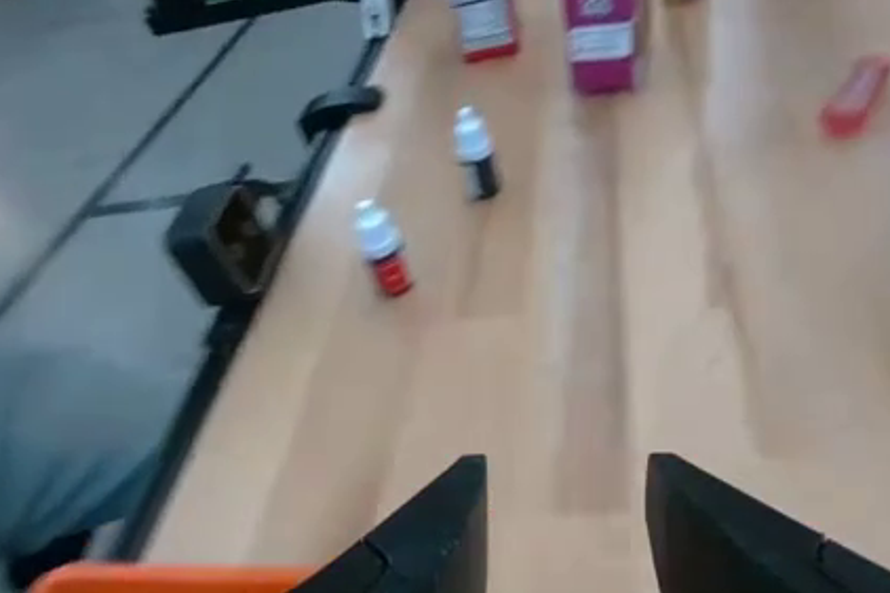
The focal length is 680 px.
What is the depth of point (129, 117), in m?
2.834
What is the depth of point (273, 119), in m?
2.548
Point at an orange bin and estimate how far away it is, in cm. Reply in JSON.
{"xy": [89, 591], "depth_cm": 19.0}
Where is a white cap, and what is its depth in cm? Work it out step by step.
Pixel: (469, 127)
Opposite edges: (467, 106), (475, 158)
Apparent size = √((475 - 467)² + (158 - 106)²) = 53 px
Physical size ≈ 2.6 cm
Distance from the camera = focal length × physical size / apparent size = 680 × 2.6 / 53 = 33.4 cm
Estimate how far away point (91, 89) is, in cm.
315.3
